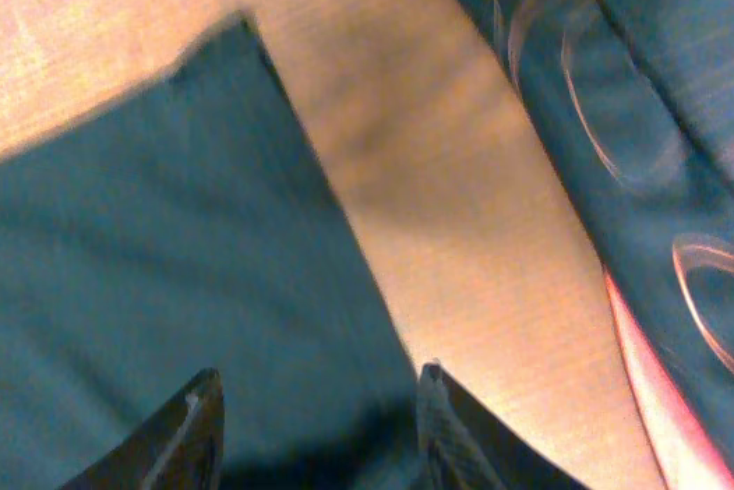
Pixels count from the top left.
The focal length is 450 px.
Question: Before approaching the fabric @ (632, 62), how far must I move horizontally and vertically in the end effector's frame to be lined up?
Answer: You'd move 12.4 cm to the right and 6.0 cm up.

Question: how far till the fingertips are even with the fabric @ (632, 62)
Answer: Around 11.9 cm to go.

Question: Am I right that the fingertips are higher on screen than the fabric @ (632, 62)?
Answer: No.

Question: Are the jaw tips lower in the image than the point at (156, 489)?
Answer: No.

